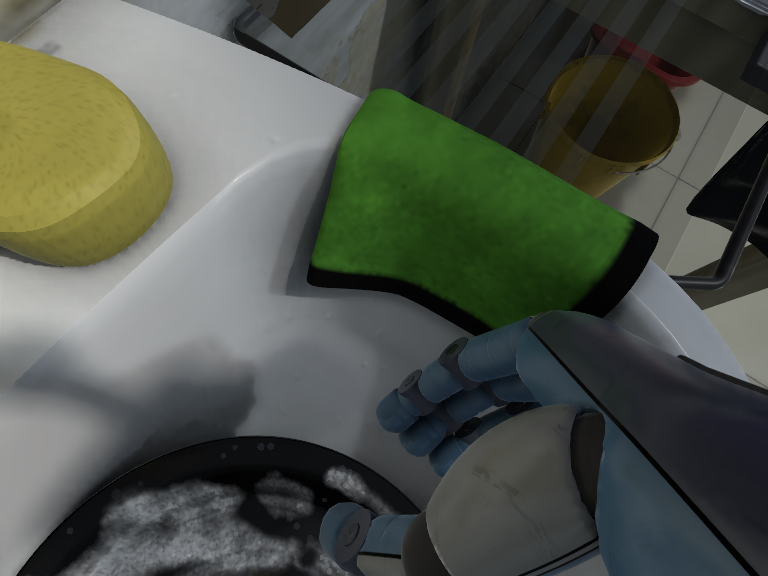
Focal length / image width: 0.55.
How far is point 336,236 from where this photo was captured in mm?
204

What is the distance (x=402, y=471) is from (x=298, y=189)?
0.179 m

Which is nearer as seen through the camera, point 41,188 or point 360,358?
point 41,188

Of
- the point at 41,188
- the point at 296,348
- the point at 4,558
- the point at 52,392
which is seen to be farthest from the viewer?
the point at 296,348

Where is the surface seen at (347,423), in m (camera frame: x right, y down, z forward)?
(-0.023, 0.085, 0.274)

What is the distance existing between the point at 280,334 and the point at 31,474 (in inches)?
5.08

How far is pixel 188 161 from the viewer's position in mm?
180

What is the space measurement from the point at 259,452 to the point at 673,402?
201mm

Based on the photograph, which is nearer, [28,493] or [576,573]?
[28,493]

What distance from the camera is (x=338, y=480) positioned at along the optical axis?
8.64 inches

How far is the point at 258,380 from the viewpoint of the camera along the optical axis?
0.888 feet

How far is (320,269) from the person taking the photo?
0.215 m

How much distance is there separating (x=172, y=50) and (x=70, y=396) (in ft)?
0.509

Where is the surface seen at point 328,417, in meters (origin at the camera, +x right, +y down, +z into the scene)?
(-0.035, 0.082, 0.276)

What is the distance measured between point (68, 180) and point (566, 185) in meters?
0.180

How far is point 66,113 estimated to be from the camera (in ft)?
0.474

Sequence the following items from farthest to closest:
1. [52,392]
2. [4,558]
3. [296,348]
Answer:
[296,348] > [4,558] > [52,392]

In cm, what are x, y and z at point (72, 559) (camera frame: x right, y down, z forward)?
(-14.7, 12.8, 20.5)

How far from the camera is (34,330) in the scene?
0.510 ft

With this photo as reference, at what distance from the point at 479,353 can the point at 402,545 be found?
0.199 feet

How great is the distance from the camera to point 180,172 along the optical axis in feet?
0.585

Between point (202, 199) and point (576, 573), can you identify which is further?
point (576, 573)

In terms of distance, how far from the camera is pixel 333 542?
4.57 inches
